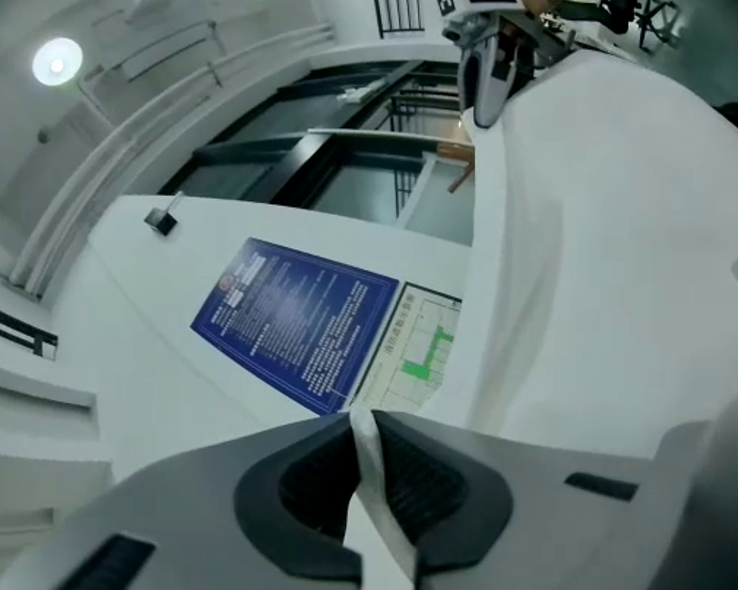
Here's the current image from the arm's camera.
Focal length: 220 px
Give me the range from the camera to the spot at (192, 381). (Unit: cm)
I'd say 42.4 centimeters.
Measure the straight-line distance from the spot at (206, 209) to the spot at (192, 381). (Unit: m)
Straight line: 0.659 meters.
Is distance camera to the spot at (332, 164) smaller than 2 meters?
Yes
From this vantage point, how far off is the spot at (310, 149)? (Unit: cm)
Estimated at 122.7 centimeters.
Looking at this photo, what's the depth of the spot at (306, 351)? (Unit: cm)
I'd estimate 41.4 centimeters.
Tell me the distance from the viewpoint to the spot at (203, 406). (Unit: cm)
I'd estimate 39.5 centimeters.
